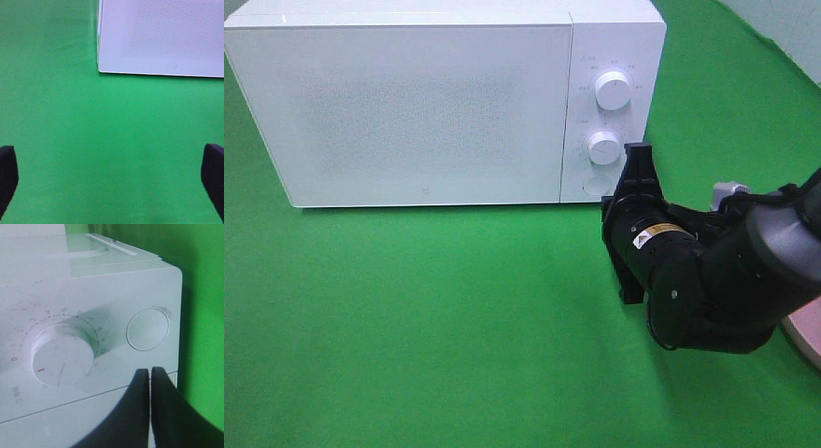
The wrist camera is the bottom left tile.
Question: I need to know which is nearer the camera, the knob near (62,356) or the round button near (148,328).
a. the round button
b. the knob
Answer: b. the knob

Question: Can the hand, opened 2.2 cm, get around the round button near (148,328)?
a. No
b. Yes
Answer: a. No

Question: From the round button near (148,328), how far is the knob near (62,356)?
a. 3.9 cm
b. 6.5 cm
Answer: b. 6.5 cm

